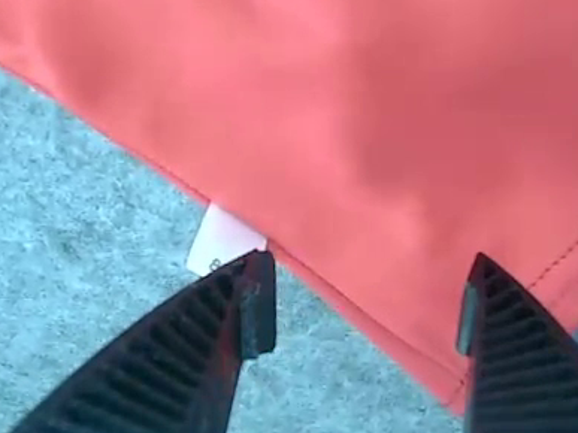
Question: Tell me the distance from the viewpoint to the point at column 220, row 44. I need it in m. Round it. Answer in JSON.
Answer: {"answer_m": 0.14}

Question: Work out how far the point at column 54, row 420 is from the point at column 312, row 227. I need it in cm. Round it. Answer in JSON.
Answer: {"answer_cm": 9}

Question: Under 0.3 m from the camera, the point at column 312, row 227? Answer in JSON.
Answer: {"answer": true}

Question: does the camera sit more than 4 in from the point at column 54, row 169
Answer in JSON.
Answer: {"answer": true}

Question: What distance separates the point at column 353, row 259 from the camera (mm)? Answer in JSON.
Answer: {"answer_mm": 169}

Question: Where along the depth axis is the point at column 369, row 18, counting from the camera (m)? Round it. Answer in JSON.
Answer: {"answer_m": 0.14}

